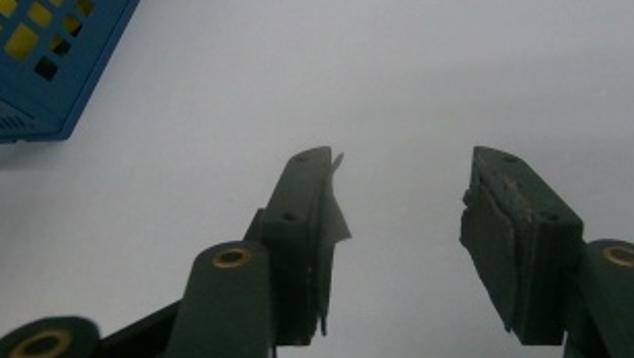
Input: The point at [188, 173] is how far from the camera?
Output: 23.5 centimeters
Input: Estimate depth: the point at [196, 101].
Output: 25.8 centimeters
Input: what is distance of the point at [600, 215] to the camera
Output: 14.7 centimeters
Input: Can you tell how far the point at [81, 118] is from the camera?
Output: 29.5 centimeters
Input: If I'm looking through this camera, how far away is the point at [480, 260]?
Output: 9.2 centimeters
